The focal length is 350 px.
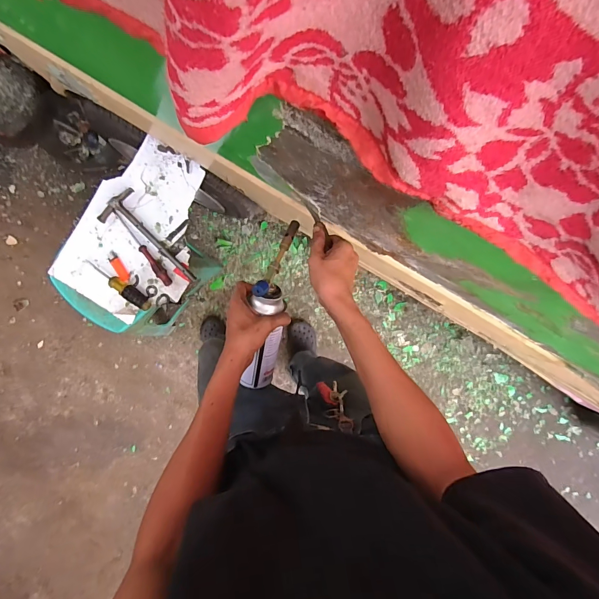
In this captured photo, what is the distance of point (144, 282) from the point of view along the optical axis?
806mm

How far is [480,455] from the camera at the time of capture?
147.4cm

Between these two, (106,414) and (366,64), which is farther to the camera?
(106,414)

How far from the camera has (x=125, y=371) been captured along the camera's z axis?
1.256m

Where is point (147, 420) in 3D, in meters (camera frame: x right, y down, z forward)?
(-0.589, 0.466, 1.291)

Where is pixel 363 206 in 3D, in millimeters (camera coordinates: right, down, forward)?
(87, -129, 509)

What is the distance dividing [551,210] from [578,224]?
1.04 inches

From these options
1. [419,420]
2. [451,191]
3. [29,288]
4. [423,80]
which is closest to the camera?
[423,80]

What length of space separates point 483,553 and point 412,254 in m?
0.433

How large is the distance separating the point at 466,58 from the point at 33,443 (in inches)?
65.42

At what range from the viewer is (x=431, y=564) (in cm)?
24.9

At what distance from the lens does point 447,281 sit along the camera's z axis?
2.128ft

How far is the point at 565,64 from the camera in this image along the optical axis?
8.38 inches

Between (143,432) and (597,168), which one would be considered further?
(143,432)

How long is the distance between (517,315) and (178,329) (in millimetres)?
1050

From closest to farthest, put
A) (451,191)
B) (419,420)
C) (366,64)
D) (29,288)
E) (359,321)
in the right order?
(366,64) → (451,191) → (419,420) → (359,321) → (29,288)

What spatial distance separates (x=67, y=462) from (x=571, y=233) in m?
1.612

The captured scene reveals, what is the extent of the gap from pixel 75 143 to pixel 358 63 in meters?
1.256

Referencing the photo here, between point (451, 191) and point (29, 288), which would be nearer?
point (451, 191)

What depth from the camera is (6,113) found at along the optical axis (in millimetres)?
1019

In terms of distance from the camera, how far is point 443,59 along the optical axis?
8.81 inches

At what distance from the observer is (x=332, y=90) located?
1.013ft

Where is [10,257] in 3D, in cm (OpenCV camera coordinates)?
(-103.9, -14.7, 118.4)
